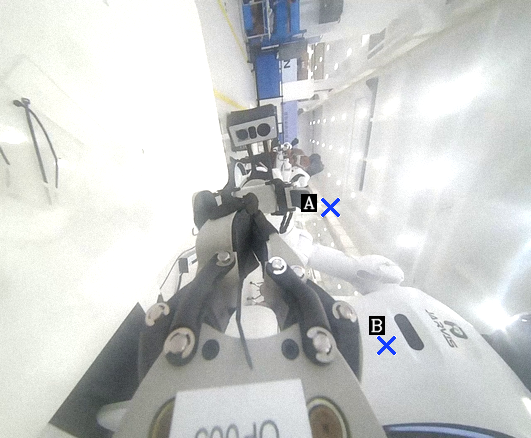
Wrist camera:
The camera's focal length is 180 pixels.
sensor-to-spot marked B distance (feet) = 1.2
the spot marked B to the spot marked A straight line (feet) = 22.0
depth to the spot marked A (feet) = 21.6
